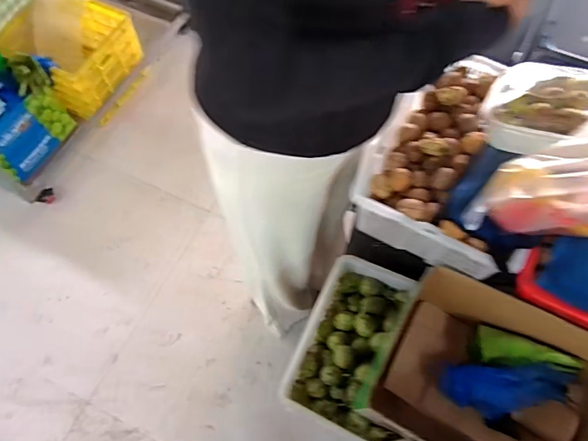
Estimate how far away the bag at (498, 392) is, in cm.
81.1
